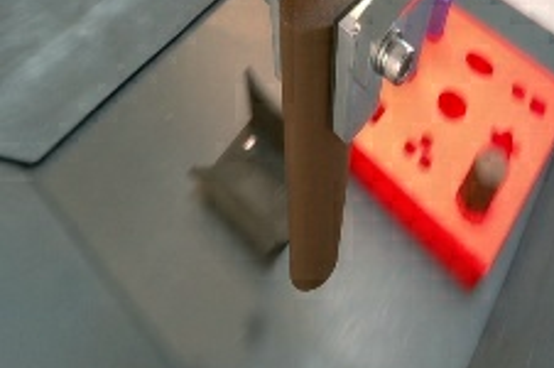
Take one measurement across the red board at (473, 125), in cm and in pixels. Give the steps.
True span ≈ 23.6 cm
Edges: (404, 223), (523, 55)
Apparent span = √((523 - 404)² + (223 - 55)²) = 206 px
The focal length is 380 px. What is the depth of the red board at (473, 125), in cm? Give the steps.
Distance = focal length · true span / apparent span = 380 · 23.6 / 206 = 43.5 cm
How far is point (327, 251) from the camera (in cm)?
19.8
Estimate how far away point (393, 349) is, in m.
0.386
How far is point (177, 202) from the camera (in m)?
0.453
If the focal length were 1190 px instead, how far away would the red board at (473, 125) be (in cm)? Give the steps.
Distance = focal length · true span / apparent span = 1190 · 23.6 / 206 = 136.3 cm
